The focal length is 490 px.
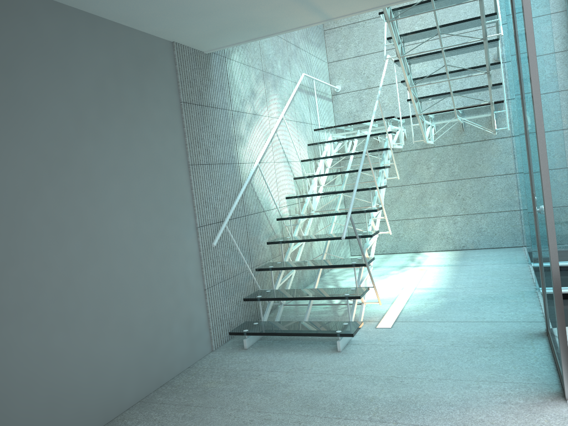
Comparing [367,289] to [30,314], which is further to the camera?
[367,289]

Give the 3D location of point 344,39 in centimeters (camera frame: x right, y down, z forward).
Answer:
(74, -191, 599)

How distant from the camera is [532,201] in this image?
2.77m

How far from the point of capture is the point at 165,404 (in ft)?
8.05

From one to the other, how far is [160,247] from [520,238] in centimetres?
418

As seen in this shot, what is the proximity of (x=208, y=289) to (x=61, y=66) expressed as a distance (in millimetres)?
1611

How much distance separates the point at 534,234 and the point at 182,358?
7.48ft

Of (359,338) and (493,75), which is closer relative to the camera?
(359,338)

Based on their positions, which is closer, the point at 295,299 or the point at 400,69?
the point at 295,299

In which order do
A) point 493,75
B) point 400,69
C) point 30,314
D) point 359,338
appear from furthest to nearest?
point 400,69, point 493,75, point 359,338, point 30,314

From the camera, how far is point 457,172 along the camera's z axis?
18.4ft

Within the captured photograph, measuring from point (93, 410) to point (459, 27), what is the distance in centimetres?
365

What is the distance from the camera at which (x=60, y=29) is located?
2.31 meters

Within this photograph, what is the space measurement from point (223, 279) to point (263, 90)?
5.83ft

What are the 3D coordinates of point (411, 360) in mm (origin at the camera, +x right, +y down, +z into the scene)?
(682, 879, 2622)

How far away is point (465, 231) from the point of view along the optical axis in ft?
18.4

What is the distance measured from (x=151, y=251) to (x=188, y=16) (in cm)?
132

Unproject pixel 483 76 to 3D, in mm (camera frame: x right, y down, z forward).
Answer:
(2196, -1312, 5414)

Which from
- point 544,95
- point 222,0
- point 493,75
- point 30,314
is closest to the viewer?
point 30,314

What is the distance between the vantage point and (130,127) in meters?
2.69

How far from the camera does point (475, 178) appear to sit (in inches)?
218

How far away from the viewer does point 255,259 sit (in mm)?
3842

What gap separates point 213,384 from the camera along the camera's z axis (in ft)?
8.63
